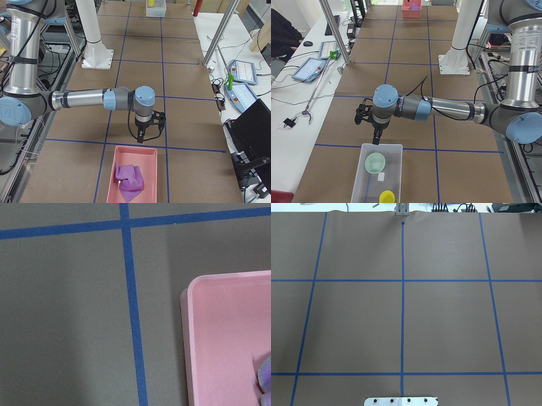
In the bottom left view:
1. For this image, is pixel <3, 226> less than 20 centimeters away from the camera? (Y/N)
N.
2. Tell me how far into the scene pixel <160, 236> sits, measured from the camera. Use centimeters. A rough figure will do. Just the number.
36
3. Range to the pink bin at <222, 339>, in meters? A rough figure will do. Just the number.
0.36
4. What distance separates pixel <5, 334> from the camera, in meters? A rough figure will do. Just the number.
0.36
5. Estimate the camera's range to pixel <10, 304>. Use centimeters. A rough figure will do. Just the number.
36
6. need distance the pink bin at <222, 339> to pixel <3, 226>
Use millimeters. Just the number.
278
